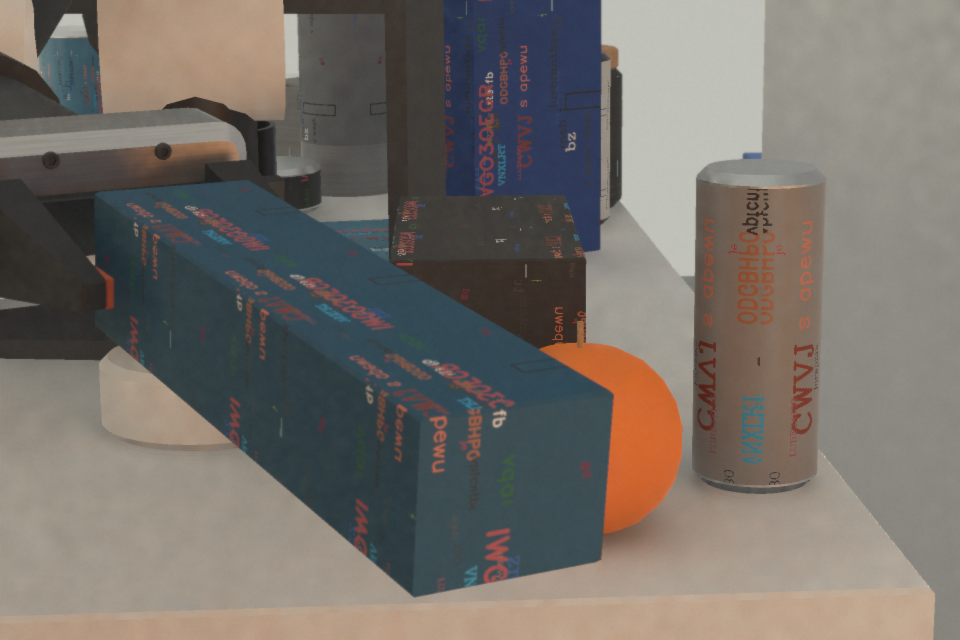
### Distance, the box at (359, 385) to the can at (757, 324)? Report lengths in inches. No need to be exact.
17 inches.

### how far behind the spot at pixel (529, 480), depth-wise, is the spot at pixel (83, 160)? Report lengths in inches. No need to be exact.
7 inches.

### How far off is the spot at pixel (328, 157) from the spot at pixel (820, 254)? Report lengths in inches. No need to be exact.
32 inches.

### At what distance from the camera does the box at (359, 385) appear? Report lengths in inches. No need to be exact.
17 inches.

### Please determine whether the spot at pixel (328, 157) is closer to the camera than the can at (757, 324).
No.

